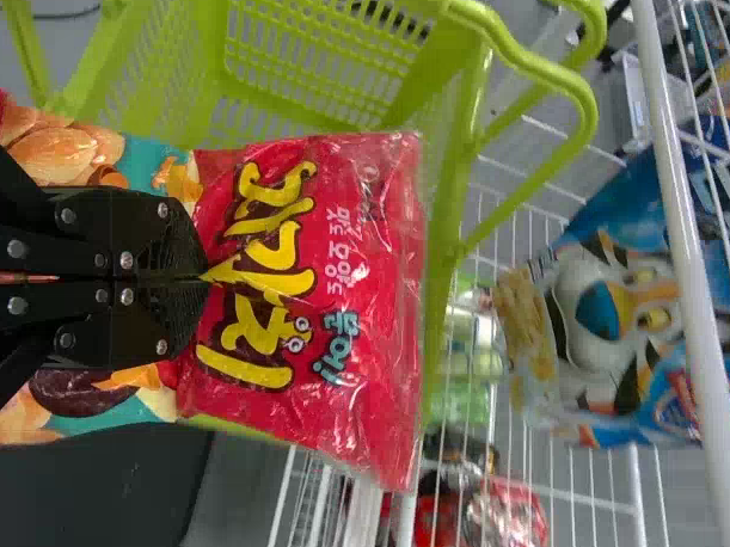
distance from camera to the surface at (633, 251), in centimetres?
39.5 centimetres

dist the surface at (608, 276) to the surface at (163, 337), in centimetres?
37.7 centimetres

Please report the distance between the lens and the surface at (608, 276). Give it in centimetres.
40.5 centimetres

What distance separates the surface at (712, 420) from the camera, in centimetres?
17.9 centimetres

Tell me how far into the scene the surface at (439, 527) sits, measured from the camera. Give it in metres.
0.530 metres

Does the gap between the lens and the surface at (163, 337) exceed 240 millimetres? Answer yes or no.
No

